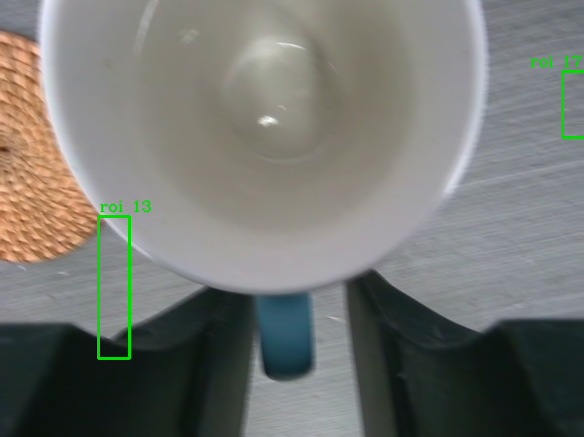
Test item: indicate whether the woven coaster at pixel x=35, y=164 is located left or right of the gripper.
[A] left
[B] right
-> A
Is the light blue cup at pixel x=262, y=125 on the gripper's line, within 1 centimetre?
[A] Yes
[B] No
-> B
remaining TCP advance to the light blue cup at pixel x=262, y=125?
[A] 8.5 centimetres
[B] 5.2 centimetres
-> B
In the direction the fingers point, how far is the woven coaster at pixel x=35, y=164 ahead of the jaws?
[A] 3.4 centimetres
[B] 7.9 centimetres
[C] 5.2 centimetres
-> C
